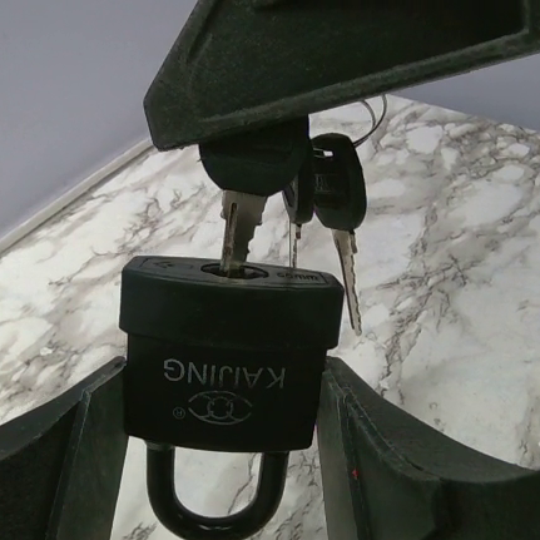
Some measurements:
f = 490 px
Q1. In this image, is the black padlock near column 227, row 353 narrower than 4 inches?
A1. yes

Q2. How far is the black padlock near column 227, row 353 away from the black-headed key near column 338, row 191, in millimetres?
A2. Roughly 56 millimetres in a straight line.

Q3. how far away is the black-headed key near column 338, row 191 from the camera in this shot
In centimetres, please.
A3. Depth: 13.8 centimetres.

